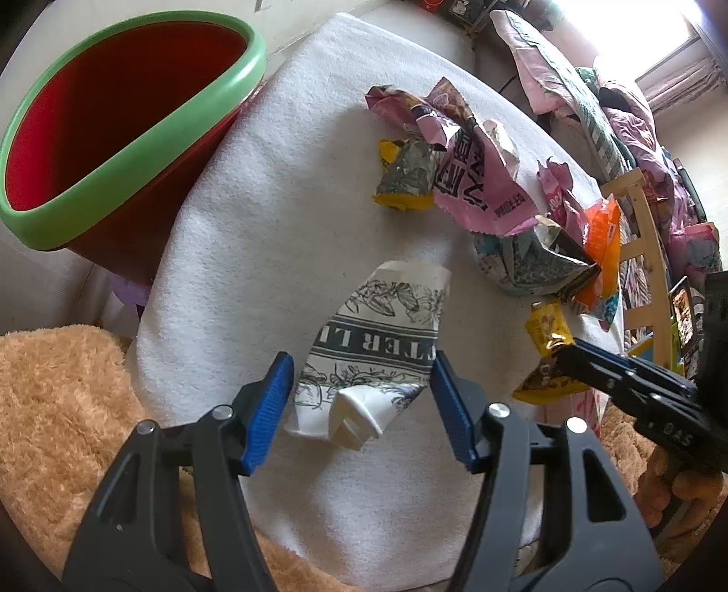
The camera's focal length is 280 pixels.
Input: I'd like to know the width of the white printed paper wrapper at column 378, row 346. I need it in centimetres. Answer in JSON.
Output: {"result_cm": 4.8}
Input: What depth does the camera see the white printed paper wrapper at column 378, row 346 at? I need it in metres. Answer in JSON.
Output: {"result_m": 0.108}
